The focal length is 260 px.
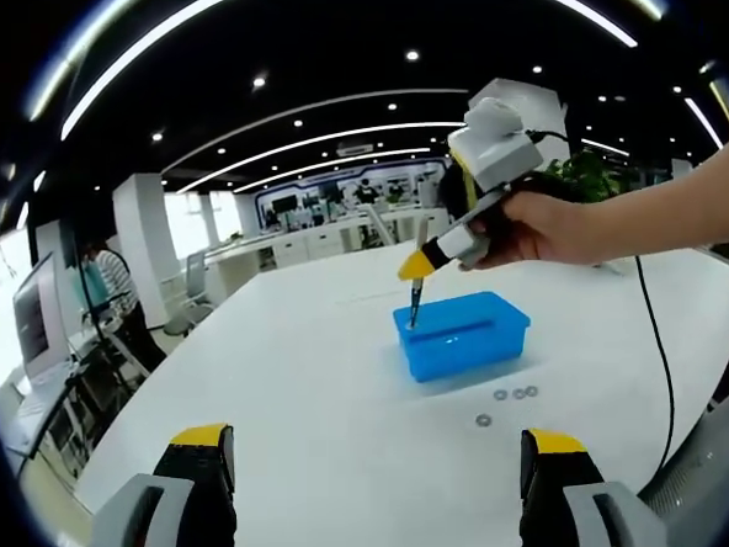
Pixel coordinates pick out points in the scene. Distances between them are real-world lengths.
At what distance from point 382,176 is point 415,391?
5.303 metres

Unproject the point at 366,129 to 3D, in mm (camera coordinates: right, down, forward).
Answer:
(-5, -2632, 4233)

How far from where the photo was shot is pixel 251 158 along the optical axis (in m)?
4.413

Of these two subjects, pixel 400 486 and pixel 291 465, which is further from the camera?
pixel 291 465

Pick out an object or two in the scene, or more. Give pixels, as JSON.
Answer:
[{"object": "tweezers", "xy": [414, 307]}]

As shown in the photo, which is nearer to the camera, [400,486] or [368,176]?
[400,486]

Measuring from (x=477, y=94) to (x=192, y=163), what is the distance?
4874 millimetres

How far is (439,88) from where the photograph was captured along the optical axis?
2984 millimetres

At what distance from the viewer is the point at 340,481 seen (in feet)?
0.588

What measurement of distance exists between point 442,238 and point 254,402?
12.54 inches

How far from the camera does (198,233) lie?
495.1 centimetres

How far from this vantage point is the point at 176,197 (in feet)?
14.073

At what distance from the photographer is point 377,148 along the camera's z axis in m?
5.073

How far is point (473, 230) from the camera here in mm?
206

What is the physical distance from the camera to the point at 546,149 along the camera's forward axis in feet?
8.187

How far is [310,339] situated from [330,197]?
5087 mm

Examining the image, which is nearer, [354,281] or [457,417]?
[457,417]

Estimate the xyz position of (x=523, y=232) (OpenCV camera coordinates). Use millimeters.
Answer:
(143, -42, 203)
